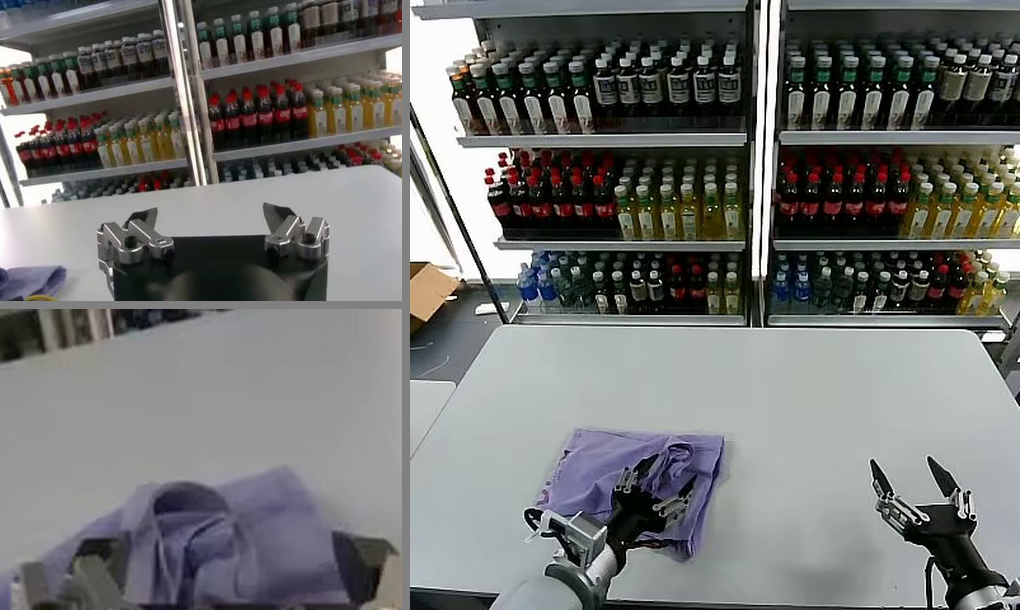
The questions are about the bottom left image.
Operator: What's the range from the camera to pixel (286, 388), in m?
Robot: 0.481 m
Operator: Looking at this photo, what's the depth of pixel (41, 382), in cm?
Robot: 52.4 cm
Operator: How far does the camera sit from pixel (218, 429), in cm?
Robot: 43.4 cm
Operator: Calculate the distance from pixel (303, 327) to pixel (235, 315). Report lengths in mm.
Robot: 76 mm
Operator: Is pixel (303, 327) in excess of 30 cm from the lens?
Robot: Yes
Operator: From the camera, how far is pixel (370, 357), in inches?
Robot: 20.4 in
